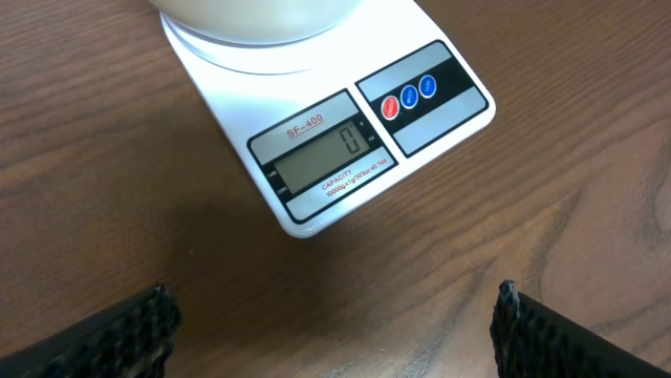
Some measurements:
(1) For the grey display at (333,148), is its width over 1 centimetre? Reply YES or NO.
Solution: YES.
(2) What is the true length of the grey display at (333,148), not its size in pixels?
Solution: 5.1 centimetres.
